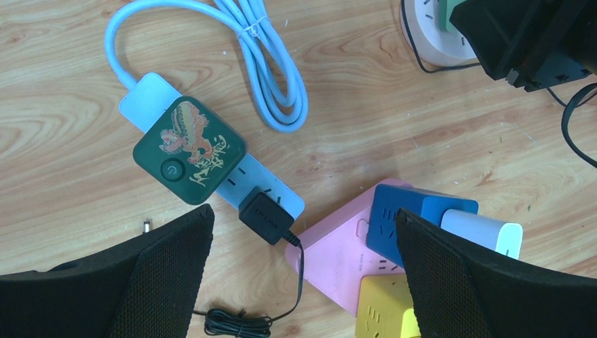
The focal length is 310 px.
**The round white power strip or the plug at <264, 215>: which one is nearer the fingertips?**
the plug

